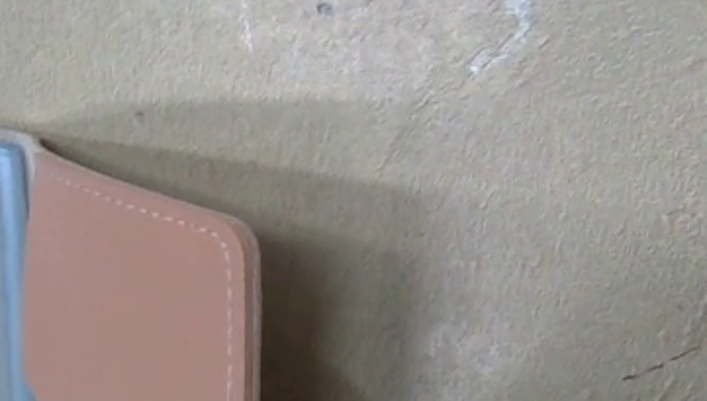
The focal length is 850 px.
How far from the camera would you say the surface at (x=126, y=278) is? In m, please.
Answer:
The depth is 0.150 metres.
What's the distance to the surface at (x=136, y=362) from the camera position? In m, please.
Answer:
That's 0.150 metres.
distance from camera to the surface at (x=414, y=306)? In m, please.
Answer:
0.150 metres, roughly.
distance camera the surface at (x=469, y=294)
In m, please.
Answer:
It's 0.145 metres away.
